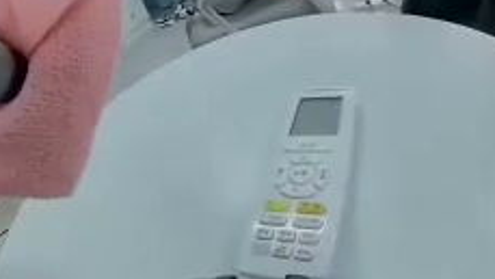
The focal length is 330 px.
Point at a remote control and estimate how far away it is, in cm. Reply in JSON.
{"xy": [290, 238], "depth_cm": 16.6}
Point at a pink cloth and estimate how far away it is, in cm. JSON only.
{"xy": [24, 145], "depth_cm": 11.5}
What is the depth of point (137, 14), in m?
2.521
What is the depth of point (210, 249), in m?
0.196
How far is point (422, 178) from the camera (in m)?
0.191
